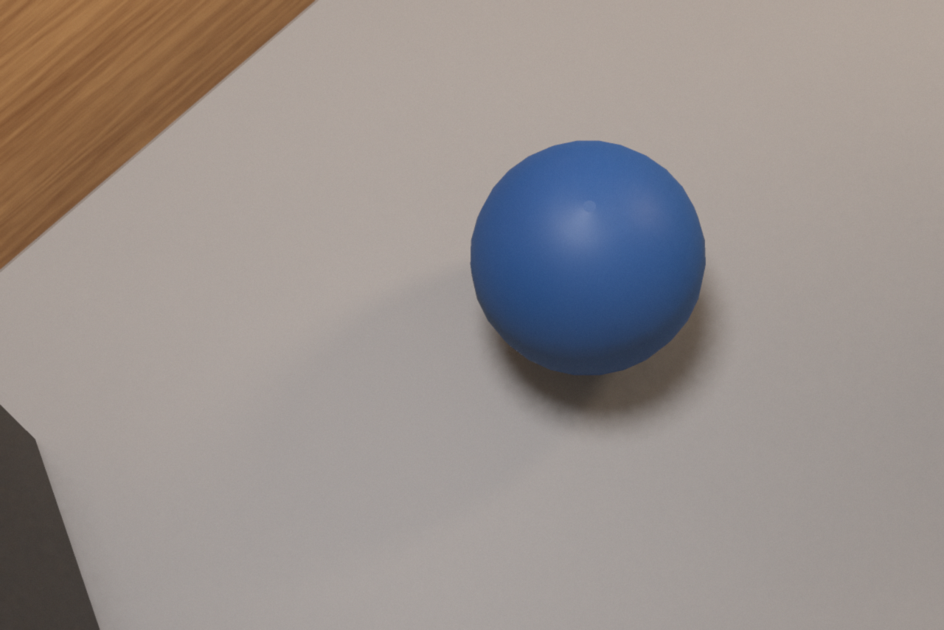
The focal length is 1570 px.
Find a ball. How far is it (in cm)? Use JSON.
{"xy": [588, 257], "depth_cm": 41.4}
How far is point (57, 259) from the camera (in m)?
0.492
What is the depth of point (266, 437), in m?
0.467
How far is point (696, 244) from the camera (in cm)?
43.1
